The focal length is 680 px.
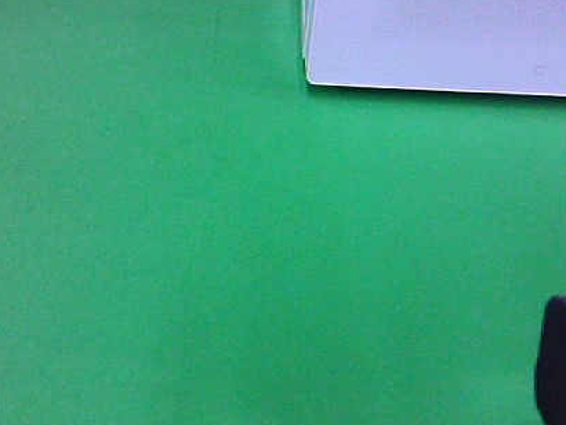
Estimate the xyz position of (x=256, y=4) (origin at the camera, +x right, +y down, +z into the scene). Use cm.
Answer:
(-2.4, -18.3, 59.1)

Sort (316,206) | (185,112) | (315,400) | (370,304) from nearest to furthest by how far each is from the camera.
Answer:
(315,400) → (370,304) → (316,206) → (185,112)

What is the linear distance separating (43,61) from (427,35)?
0.983ft

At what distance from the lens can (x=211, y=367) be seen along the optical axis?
0.385 meters

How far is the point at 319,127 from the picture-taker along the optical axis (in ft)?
1.644

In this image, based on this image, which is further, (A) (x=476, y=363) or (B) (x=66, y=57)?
(B) (x=66, y=57)

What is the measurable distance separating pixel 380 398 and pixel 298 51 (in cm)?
29.5

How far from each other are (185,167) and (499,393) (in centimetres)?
24.4

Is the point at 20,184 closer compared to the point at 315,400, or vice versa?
the point at 315,400

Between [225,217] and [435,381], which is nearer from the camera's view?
[435,381]

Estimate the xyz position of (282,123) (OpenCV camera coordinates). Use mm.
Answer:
(-1, -66, 503)

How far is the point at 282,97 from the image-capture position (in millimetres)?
520

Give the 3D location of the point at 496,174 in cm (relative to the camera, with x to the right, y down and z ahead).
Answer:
(14.8, -2.7, 47.7)

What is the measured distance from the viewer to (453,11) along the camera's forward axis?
0.463 metres

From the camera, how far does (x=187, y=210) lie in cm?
45.1

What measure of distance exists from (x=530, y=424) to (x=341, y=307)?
11.7 cm

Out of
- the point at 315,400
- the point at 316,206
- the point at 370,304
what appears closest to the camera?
the point at 315,400

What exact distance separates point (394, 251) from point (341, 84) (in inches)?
5.78

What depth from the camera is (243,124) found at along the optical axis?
0.501 m

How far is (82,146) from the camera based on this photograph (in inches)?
19.03

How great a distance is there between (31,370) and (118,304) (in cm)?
5.9

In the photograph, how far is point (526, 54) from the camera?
0.490 metres

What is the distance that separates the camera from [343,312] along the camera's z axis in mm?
408
